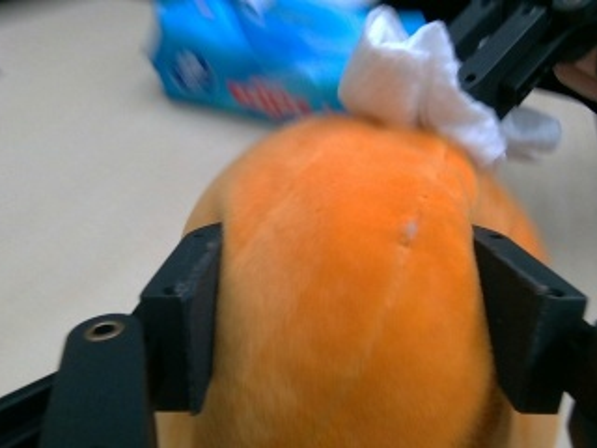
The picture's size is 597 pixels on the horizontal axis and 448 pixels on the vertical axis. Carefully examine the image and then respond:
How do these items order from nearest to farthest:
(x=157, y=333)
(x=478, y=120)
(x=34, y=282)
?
1. (x=157, y=333)
2. (x=478, y=120)
3. (x=34, y=282)

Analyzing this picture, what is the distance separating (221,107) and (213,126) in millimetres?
16

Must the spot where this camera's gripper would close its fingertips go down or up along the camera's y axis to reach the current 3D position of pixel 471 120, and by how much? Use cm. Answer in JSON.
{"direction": "up", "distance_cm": 3.8}

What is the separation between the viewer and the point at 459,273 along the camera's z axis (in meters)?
0.08

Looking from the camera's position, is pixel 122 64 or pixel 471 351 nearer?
pixel 471 351

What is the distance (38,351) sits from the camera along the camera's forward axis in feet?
0.56

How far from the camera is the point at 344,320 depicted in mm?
72

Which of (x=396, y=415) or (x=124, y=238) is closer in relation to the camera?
(x=396, y=415)

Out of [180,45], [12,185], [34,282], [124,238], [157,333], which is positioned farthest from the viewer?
[180,45]

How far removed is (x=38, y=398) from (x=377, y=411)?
0.05 meters

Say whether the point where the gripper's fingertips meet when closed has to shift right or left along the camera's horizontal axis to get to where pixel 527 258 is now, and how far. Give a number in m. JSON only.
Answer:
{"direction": "right", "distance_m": 0.034}

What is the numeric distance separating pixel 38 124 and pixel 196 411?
299 millimetres

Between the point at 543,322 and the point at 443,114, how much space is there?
7.0 cm

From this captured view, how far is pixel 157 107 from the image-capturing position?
321 millimetres

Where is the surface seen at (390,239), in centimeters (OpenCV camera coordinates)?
(2.0, 0.3, 8.9)

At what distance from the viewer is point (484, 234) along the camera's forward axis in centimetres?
9.0

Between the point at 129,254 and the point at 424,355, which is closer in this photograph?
the point at 424,355

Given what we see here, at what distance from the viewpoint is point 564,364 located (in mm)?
68

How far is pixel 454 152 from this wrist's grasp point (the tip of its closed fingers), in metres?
0.04

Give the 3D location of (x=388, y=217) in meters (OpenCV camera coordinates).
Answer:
(0.021, -0.002, 0.095)

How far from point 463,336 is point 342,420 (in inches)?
1.10

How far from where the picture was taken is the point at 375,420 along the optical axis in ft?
0.22

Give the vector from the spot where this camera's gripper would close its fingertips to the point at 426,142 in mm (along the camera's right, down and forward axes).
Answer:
(25, -31, 3)

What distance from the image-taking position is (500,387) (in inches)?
3.02

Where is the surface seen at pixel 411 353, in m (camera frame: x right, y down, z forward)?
(0.020, 0.023, 0.072)

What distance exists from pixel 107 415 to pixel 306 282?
45 millimetres

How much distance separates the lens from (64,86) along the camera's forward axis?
0.34 m
